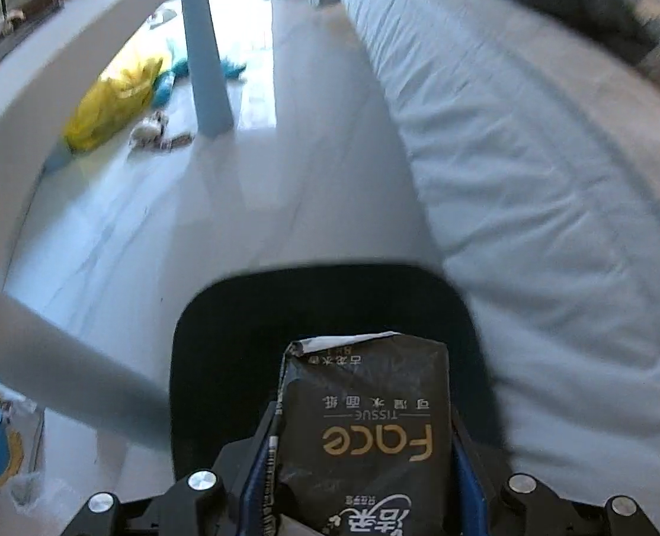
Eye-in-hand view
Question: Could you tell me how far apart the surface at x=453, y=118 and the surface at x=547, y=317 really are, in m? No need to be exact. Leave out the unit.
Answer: 0.22

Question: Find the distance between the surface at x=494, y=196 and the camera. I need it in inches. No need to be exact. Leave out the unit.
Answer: 11

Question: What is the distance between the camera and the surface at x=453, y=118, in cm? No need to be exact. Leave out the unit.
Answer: 33

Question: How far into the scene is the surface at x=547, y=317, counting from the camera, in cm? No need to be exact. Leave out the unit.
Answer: 21

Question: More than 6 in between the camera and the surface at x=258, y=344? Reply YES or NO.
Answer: YES

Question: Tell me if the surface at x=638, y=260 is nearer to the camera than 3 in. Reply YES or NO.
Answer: NO

